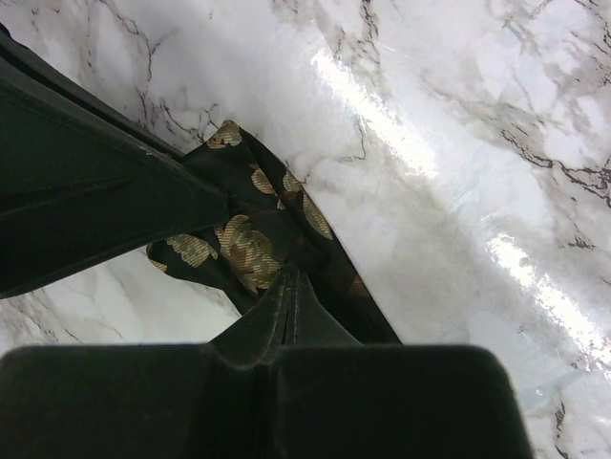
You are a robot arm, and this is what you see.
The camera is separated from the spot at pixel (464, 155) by 14.0 centimeters.
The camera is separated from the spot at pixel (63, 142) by 10.4 centimeters.
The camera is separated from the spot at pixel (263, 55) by 15.8 centimeters.
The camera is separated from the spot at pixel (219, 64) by 16.3 centimeters.
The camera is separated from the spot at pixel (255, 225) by 14.5 centimeters.
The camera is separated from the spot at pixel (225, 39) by 16.2 centimeters.
